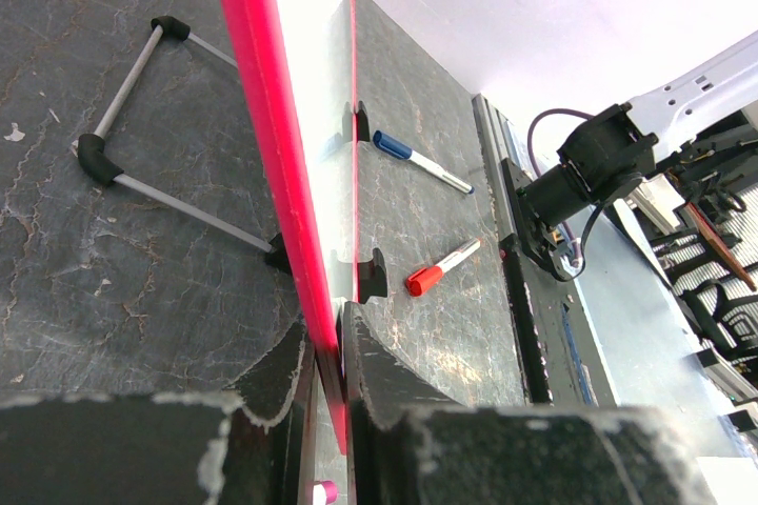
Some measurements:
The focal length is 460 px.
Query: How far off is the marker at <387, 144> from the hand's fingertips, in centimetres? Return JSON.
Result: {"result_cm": 29.0}
